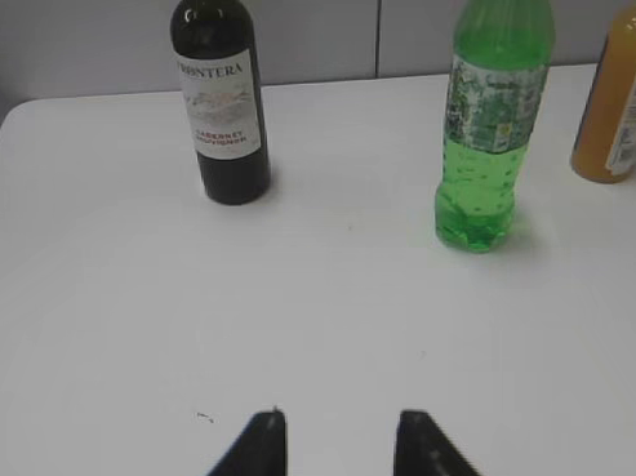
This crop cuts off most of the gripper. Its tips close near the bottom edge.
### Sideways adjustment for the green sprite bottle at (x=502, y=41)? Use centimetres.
right by 10

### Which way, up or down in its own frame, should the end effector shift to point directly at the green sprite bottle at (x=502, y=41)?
up

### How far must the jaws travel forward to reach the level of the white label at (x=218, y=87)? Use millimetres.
397

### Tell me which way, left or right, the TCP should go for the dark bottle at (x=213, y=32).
left

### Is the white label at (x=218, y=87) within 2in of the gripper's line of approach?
No.

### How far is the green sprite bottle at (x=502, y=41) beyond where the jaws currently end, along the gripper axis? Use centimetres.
31

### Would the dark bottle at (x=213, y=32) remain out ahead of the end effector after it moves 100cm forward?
No.

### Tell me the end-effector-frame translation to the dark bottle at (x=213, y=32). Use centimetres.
left by 9, then up by 9, then forward by 39

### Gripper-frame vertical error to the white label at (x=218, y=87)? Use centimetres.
up by 5

